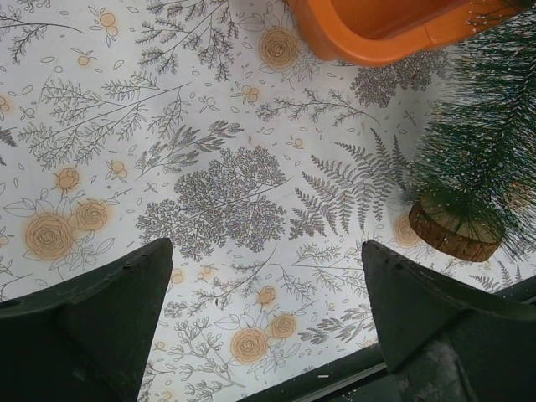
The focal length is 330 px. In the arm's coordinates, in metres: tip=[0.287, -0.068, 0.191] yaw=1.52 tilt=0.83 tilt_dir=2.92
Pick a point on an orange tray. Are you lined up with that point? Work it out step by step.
Orange tray: at (382, 42)
Spot straight below the gripper: (233, 213)
Error right in the image ~ 0.094 m
Error up in the image ~ 0.129 m
Image right, in the arm's axes = (cos(yaw), sin(yaw)) = (cos(1.52), sin(1.52)) = (0.051, 0.999)
Image up, in the arm's axes = (-sin(yaw), cos(yaw)) = (-0.999, 0.051)
Move = error right * image right + error up * image up = 0.094 * (0.051, 0.999) + 0.129 * (-0.999, 0.051) = (-0.124, 0.100) m
Goal = tip + move = (0.287, -0.068) + (-0.124, 0.100) = (0.163, 0.032) m
Distance to move = sqrt((-0.124)**2 + 0.100**2) = 0.159 m
Lined up (within 0.02 m)? 0.159 >= 0.02, so no
